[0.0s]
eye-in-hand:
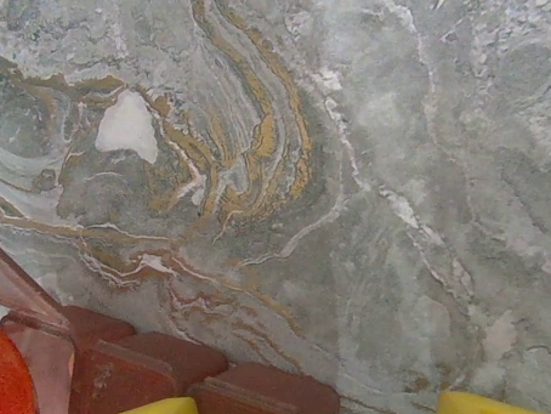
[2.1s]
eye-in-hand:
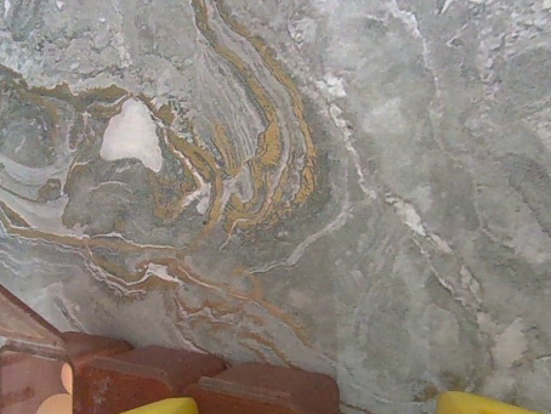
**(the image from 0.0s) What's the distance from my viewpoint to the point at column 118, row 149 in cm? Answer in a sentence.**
The depth is 13.3 cm.

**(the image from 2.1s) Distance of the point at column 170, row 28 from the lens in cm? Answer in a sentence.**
I'd estimate 12.7 cm.

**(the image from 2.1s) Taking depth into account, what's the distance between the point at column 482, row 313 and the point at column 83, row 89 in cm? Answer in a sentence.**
I'd say 12.0 cm.

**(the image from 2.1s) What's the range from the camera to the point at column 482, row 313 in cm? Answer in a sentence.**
I'd say 9.1 cm.

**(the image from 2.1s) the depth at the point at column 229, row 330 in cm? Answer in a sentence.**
I'd say 11.6 cm.

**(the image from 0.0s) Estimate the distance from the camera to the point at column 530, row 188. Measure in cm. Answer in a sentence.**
The depth is 8.9 cm.

